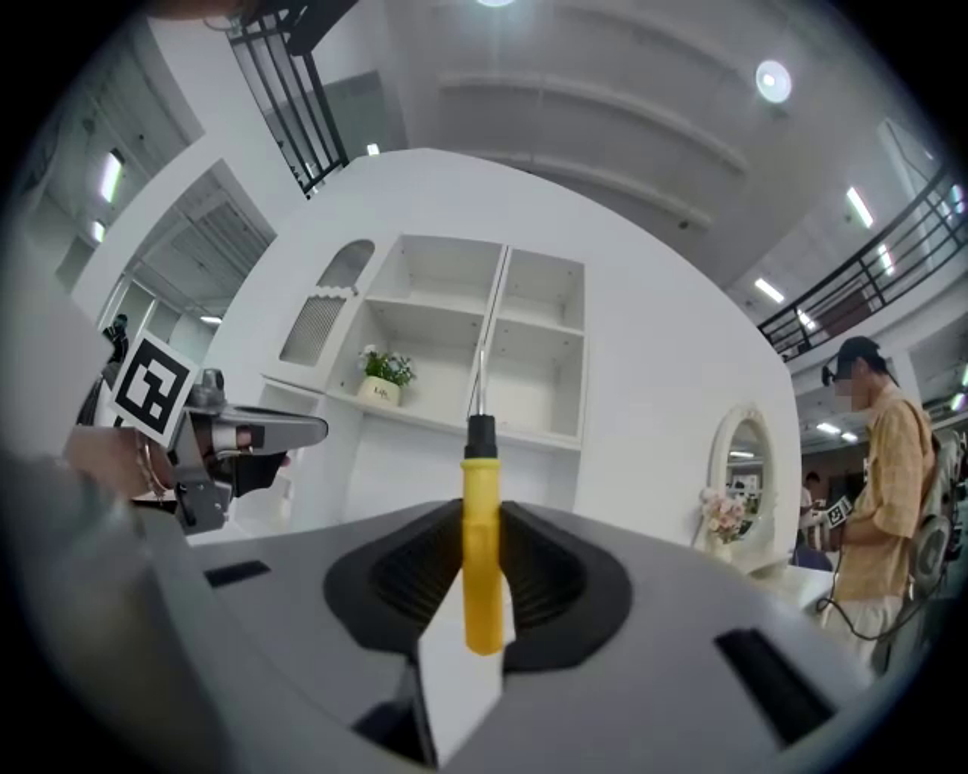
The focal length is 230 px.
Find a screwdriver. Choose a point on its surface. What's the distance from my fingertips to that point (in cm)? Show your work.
Where the fingertips would meet: pixel (472, 495), depth ~ 10.7 cm
Screwdriver: pixel (481, 561), depth ~ 9.7 cm
Forward = object depth - fingertip depth = 9.7 - 10.7 = -1.0 cm
Right of the fingertips ~ 0.5 cm
Down from the fingertips ~ 3.3 cm
Straight-line distance = sqrt(forward**2 + right**2 + down**2) = sqrt((-1.0)**2 + 0.5**2 + 3.3**2) = 3.5 cm
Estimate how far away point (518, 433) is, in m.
0.53
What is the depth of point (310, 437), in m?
0.19
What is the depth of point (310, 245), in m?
1.03
